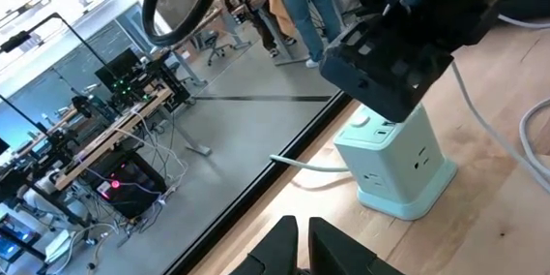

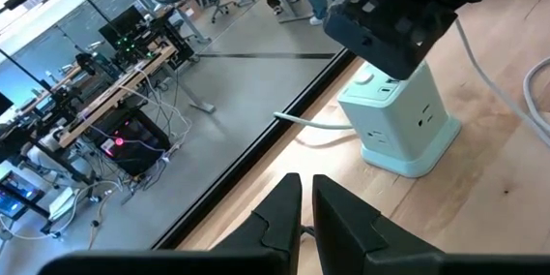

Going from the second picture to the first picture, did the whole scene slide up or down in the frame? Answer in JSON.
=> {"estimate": "down"}
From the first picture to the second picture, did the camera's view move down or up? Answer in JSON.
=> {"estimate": "down"}
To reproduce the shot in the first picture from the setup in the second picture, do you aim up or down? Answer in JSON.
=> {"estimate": "up"}
